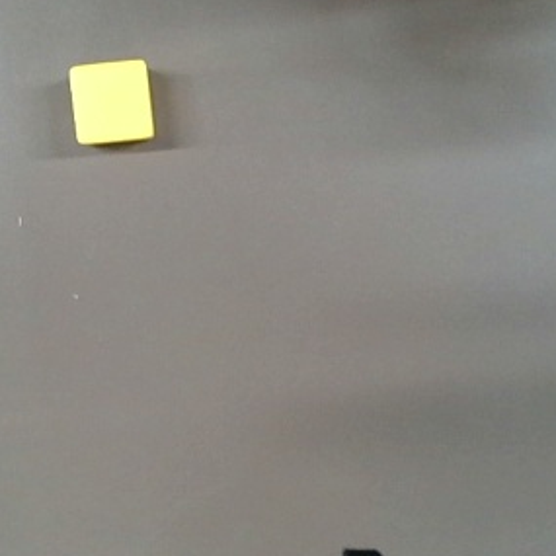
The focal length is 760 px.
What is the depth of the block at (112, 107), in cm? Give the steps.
Actual size ≈ 5.1 cm
Endpoints: (107, 63), (116, 143)
Size in the image = √((116 - 107)² + (143 - 63)²) = 81 px
Depth = focal length · actual size / size in the image = 760 · 5.1 / 81 = 47.9 cm
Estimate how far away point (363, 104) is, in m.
0.534
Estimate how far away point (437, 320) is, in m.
0.562
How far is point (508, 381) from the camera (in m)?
0.570
